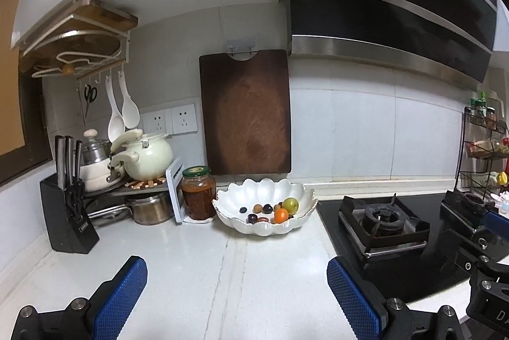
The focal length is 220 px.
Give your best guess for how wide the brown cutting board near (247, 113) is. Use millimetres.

267

